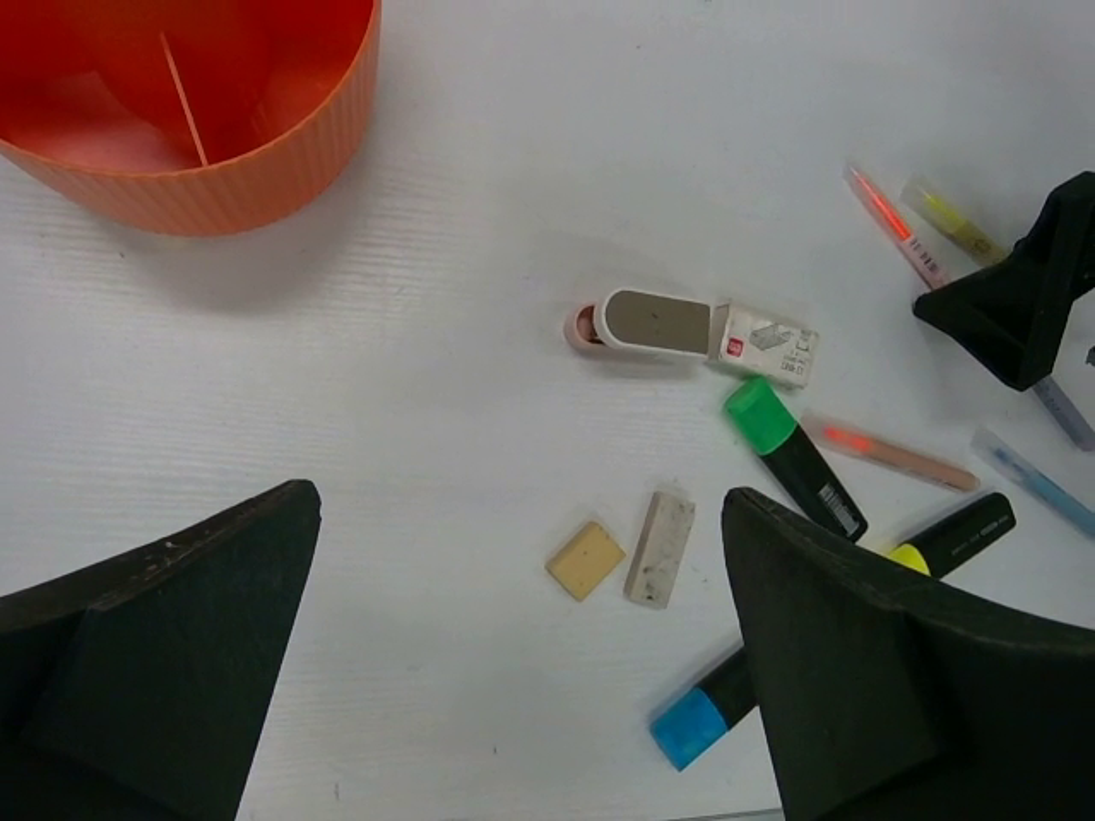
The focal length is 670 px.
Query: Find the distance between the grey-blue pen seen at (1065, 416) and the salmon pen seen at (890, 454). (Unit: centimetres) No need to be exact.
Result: 13 cm
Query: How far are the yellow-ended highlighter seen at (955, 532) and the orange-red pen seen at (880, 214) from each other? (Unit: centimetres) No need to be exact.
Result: 18 cm
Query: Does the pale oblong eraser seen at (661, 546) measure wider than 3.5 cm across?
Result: no
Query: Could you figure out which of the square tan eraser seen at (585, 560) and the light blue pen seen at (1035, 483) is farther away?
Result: the light blue pen
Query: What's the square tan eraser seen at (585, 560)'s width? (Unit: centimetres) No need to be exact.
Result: 3 cm
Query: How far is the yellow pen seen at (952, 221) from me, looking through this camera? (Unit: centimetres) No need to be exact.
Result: 39 cm
